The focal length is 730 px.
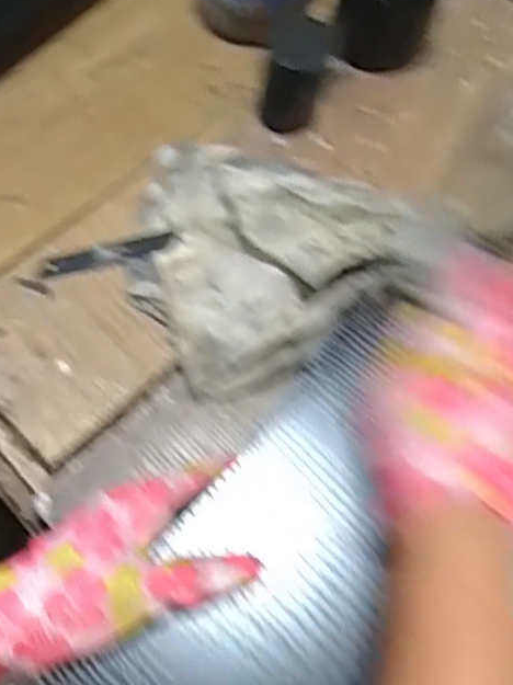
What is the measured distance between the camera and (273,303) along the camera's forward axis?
1.613ft

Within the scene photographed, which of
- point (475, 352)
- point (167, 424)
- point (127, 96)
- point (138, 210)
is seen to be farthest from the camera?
point (127, 96)

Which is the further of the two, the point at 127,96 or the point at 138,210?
the point at 127,96

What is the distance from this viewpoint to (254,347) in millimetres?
468

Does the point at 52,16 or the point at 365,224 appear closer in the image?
the point at 365,224

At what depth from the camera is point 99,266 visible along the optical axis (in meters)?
0.50

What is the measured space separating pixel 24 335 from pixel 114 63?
24.5cm

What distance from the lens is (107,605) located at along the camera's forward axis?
12.04 inches

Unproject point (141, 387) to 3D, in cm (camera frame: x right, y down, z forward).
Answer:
(-7.4, 2.9, 46.6)

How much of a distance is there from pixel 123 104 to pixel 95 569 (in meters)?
0.38

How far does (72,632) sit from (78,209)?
305 mm

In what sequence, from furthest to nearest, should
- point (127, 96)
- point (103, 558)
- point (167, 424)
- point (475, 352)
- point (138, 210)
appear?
point (127, 96) > point (138, 210) > point (167, 424) > point (475, 352) > point (103, 558)

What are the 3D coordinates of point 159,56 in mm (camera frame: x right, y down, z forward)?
(-79, -233, 588)

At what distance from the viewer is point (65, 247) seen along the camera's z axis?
19.62 inches

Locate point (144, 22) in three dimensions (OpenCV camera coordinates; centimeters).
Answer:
(-9.3, -26.6, 59.9)

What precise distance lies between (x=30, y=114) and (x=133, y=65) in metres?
0.10

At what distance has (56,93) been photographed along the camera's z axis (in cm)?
54.4

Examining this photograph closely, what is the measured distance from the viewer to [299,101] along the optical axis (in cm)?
53.8

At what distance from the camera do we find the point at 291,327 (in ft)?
1.57

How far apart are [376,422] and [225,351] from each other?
13.9cm

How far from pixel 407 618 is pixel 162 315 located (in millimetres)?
246

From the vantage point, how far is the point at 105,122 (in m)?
0.55

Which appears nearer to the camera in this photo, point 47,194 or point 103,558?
point 103,558
